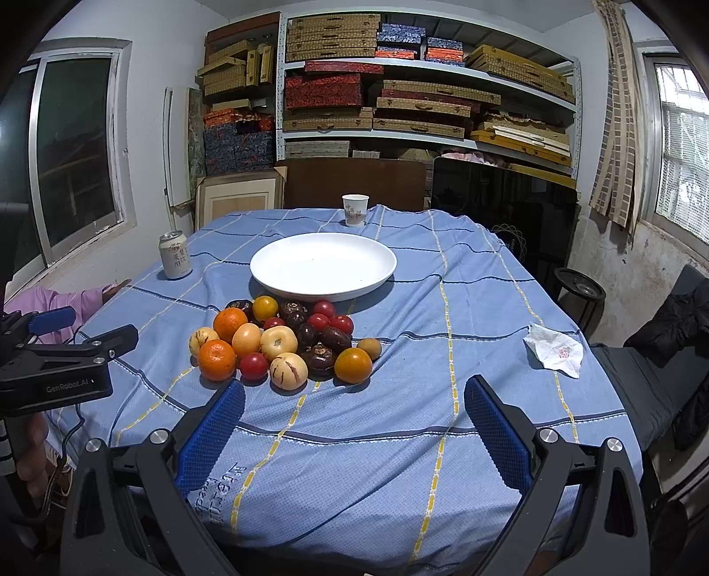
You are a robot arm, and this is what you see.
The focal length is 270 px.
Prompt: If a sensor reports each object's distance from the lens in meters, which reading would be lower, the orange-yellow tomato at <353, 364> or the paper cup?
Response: The orange-yellow tomato.

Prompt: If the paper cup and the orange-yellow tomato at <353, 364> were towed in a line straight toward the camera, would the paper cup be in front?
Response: No.

